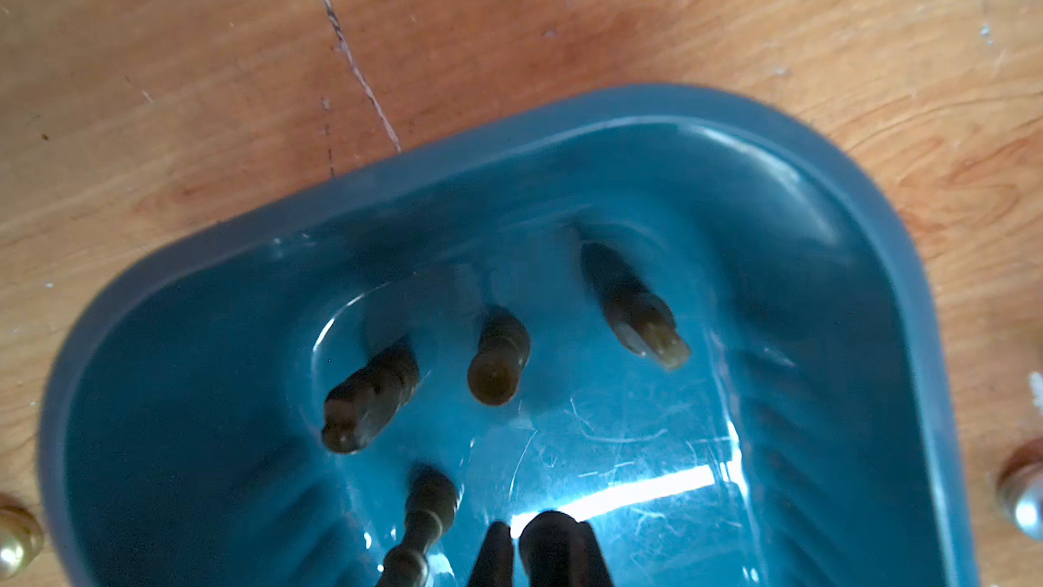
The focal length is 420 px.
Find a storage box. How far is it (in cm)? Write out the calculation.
Pixel: (384, 183)
Edge pixels: (47, 388), (949, 388)
Apparent size = 949 - 47 = 902 px
True size ~ 15.7 cm
Depth = focal length * true size / apparent size = 420 * 15.7 / 902 = 7.3 cm
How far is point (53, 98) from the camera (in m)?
0.13
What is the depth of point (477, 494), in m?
0.14
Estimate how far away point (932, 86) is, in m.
0.12
